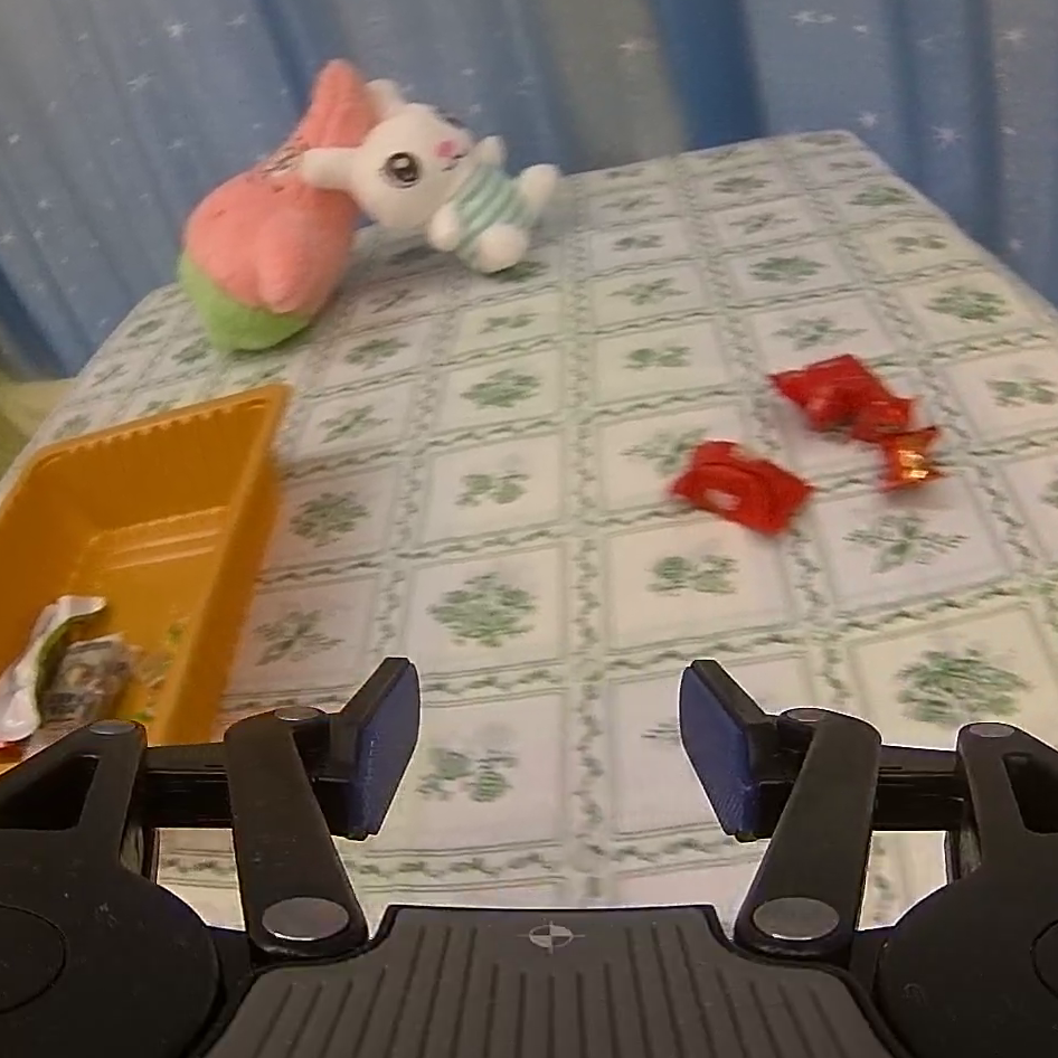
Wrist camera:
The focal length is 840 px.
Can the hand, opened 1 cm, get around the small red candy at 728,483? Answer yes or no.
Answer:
no
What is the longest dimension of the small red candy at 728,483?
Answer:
5.6 cm
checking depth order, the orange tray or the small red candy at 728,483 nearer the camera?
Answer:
the small red candy
